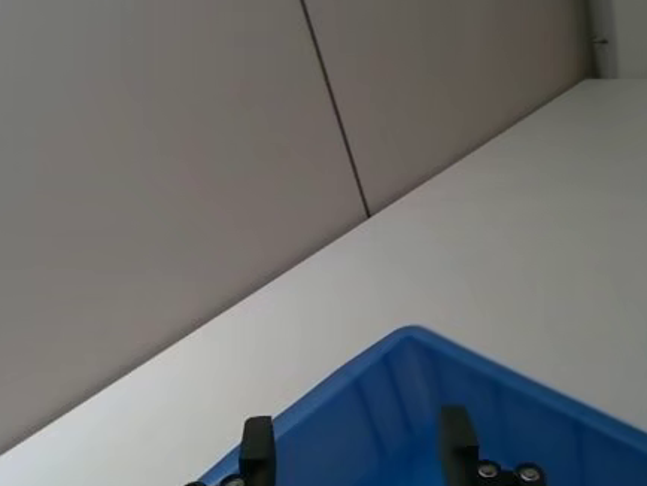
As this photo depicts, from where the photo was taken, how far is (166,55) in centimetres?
49.2

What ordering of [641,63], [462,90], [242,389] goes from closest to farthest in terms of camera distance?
[242,389]
[462,90]
[641,63]

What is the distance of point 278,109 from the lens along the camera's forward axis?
566 mm

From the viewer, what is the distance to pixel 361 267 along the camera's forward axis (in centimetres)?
56.1

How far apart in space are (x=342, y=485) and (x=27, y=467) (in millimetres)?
261

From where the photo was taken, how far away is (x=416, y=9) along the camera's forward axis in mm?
636

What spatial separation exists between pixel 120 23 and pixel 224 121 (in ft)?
0.392

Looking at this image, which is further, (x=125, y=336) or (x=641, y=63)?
(x=641, y=63)

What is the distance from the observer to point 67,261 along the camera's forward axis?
0.478 m

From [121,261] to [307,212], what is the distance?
196mm

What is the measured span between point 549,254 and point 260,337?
254mm

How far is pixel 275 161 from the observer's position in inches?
22.67

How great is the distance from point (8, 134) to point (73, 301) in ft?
0.467

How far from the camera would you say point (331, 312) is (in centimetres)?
50.9

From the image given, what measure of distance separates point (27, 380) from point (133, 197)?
17.2 centimetres

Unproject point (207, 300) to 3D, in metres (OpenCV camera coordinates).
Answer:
(-0.110, 0.055, 0.563)

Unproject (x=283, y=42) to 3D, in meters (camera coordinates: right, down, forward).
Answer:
(-0.038, -0.190, 0.554)

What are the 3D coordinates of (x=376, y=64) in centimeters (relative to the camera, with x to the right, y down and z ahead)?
(5.6, -18.9, 62.1)

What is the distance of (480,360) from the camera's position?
0.305 metres

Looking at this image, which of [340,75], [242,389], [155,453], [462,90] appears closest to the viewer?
[155,453]

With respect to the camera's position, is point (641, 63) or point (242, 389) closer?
point (242, 389)

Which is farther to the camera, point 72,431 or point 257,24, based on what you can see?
point 257,24

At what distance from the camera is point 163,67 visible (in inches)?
19.37
